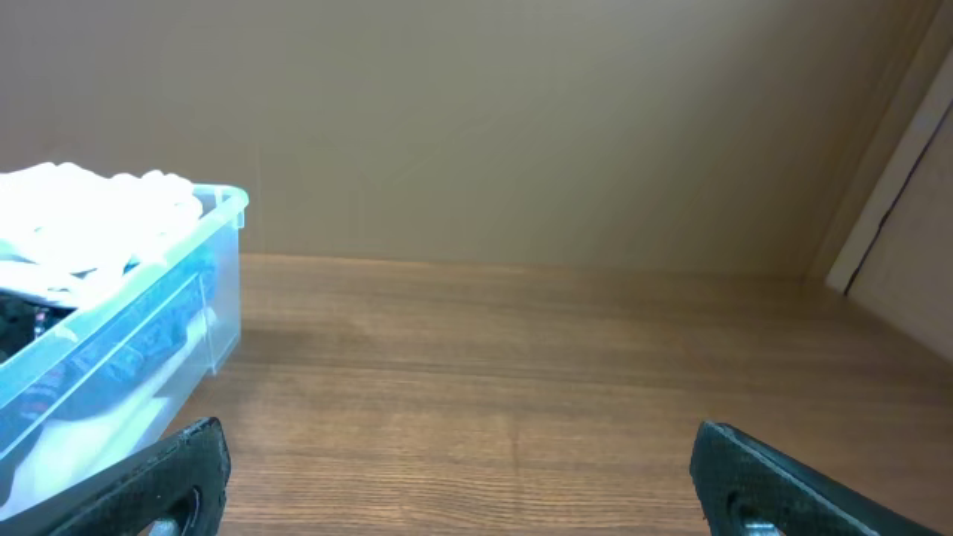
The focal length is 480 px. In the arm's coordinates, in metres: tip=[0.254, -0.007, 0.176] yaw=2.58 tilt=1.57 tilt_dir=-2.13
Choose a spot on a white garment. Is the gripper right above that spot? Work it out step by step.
White garment: at (87, 224)
Spot straight below the gripper: below the image
Error right in the image ≈ -0.254 m
Error up in the image ≈ 0.228 m
Image right, in the arm's axes = (cos(yaw), sin(yaw)) = (cos(2.58), sin(2.58)) = (-0.846, 0.533)
Image up, in the arm's axes = (-sin(yaw), cos(yaw)) = (-0.533, -0.846)
Move = error right × image right + error up × image up = -0.254 × (-0.846, 0.533) + 0.228 × (-0.533, -0.846) = (0.093, -0.328) m
Target = tip + move = (0.254, -0.007) + (0.093, -0.328) = (0.347, -0.335) m
Distance to move = √(0.093² + (-0.328)²) = 0.341 m
Lined up (within 0.02 m)? 0.341 ≥ 0.02, so no
